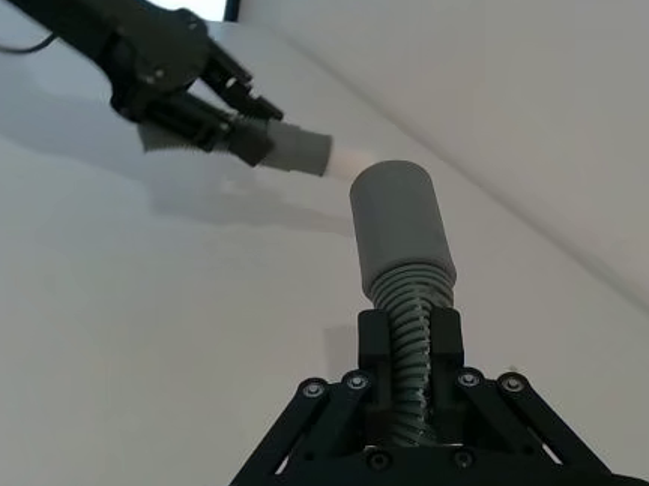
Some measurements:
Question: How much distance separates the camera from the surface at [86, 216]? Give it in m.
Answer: 0.395

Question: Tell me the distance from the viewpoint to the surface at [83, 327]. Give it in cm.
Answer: 32.1

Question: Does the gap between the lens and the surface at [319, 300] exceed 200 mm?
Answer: yes

